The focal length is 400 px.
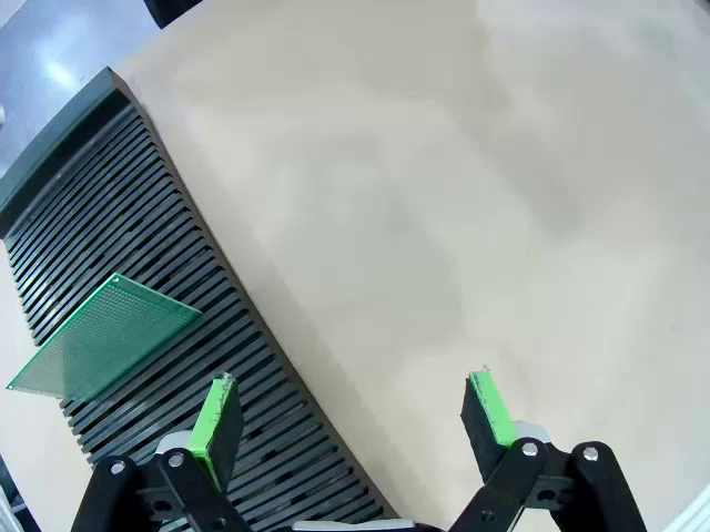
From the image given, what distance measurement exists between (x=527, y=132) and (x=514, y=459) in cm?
23.2

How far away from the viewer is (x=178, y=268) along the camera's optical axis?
0.775 feet

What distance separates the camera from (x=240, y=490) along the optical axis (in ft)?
0.694

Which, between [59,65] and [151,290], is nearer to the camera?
[151,290]

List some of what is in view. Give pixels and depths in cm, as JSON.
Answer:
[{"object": "PCB", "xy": [105, 338], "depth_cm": 19.1}, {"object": "worktop", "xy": [444, 167], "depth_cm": 25.2}, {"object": "black slotted rack", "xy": [165, 255], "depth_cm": 23.7}]

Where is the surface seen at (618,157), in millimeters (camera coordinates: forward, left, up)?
(241, -194, 84)

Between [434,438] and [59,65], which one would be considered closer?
[434,438]

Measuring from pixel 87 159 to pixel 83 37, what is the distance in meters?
1.796

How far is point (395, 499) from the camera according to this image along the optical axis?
0.739 ft

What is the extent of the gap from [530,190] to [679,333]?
15.6 cm

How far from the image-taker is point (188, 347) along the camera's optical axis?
0.748 feet

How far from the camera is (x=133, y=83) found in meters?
0.287

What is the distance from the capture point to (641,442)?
0.697 ft

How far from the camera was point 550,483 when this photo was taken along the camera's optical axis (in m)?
0.086

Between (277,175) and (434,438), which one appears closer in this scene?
(434,438)

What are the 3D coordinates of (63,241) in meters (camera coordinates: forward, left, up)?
(0.246, 0.218, 0.023)

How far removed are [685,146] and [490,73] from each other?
178 millimetres

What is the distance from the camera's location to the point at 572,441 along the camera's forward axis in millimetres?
219
